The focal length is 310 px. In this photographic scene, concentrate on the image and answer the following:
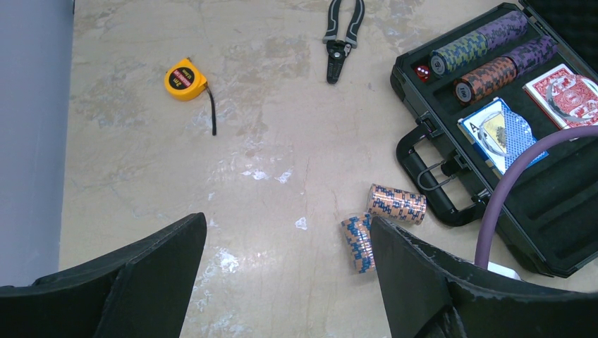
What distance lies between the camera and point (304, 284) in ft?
1.292

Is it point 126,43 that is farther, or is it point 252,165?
point 126,43

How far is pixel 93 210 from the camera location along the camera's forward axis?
1.419 ft

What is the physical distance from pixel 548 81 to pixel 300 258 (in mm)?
401

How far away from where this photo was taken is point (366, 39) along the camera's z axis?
1.623 ft

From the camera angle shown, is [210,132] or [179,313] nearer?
[179,313]

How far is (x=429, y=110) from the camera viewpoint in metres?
0.397

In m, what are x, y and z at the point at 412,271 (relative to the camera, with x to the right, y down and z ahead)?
(0.034, 0.031, 0.093)

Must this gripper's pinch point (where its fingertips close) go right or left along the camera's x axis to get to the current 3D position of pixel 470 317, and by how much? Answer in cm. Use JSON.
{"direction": "right", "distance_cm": 4.2}

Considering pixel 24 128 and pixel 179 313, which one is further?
pixel 24 128

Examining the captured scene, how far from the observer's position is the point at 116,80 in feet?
1.614

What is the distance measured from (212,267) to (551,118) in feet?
1.576

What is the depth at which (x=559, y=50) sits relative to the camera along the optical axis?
416 millimetres

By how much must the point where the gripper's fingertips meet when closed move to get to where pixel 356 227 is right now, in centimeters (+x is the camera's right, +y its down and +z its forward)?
(7.3, 4.6, 22.5)

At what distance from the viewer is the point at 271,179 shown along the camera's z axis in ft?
1.426

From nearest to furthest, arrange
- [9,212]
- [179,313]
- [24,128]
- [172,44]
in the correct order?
[179,313], [9,212], [24,128], [172,44]

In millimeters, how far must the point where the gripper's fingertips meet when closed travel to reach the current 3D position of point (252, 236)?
280

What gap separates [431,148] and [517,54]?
6.33 inches

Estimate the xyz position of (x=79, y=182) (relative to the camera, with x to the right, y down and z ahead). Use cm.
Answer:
(-33.1, 1.7, 44.6)

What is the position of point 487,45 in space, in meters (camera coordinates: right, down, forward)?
(0.251, -0.170, 0.409)

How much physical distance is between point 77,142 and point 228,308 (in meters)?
0.342

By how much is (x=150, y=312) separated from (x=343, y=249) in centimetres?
33.2

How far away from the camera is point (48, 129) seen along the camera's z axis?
46.4cm

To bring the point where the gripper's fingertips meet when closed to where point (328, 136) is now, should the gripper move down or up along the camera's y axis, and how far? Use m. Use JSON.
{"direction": "up", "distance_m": 0.074}

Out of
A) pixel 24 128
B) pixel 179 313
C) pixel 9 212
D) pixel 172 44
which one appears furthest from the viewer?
pixel 172 44

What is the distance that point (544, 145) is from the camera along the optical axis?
0.581 ft

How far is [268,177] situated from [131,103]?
0.254 m
